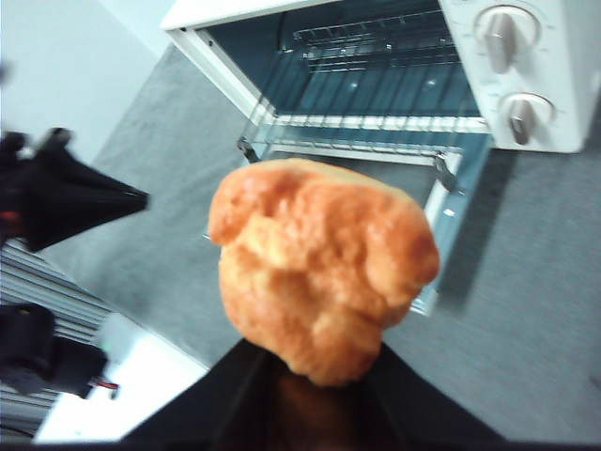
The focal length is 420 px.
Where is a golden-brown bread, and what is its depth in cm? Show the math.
Position in the image: (319, 264)
Edge pixels: (217, 190), (401, 319)
Span in the image = sqrt((401 - 217)^2 + (319 - 190)^2) = 225 px
Real span ≈ 4.7 cm
Distance from the camera = focal length * real span / span in the image = 420 * 4.7 / 225 = 8.8 cm
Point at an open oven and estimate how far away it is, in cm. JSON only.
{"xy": [526, 84], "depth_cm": 28.3}
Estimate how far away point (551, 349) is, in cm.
30.1
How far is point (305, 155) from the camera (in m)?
0.521
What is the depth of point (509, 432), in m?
0.292
